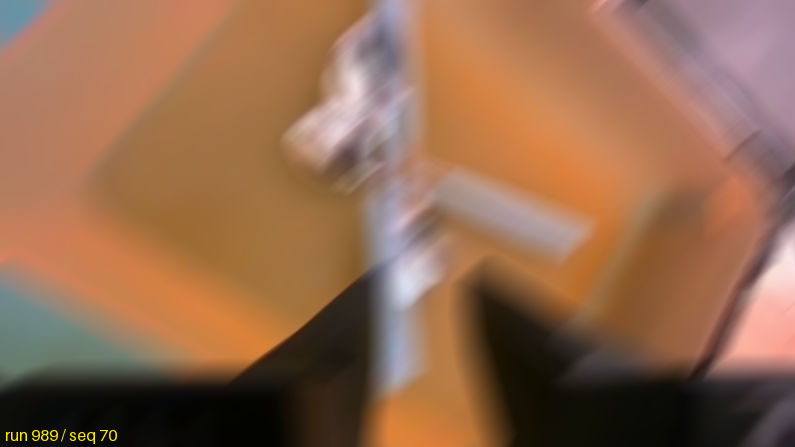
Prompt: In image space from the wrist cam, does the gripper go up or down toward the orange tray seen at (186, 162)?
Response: up

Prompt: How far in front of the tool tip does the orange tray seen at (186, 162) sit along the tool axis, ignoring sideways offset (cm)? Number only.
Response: 7.5

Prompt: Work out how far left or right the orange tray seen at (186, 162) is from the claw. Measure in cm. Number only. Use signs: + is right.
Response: -10.0

